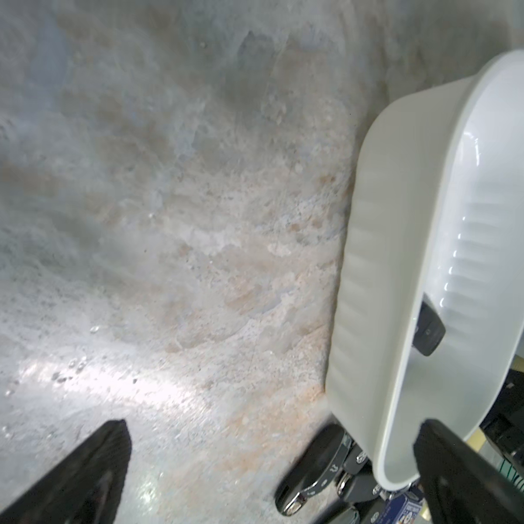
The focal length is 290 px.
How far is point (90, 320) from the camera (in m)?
0.13
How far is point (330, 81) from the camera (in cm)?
15.6
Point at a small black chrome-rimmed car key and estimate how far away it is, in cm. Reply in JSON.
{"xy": [317, 468], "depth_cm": 23.3}
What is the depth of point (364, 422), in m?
0.19
